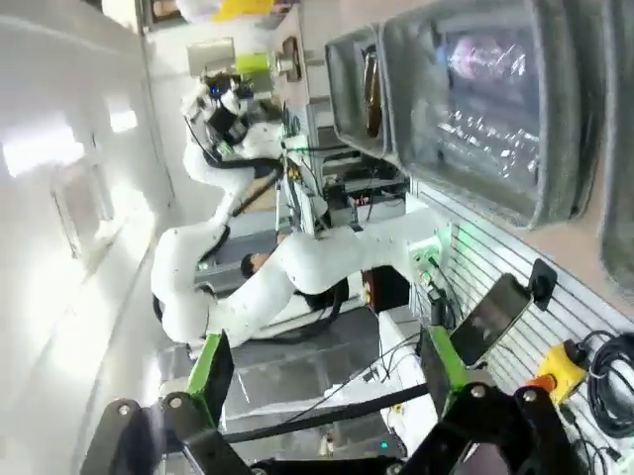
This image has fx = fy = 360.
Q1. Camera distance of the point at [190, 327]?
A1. Measured from the camera, the point at [190, 327] is 0.801 metres away.

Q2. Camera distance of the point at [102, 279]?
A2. Measured from the camera, the point at [102, 279] is 2.569 metres away.

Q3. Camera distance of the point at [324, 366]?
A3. Measured from the camera, the point at [324, 366] is 3.640 metres away.

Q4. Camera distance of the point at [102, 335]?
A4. Measured from the camera, the point at [102, 335] is 2.367 metres away.

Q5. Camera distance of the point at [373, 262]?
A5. Measured from the camera, the point at [373, 262] is 0.851 metres away.

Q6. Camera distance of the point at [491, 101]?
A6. Measured from the camera, the point at [491, 101] is 0.377 metres away.

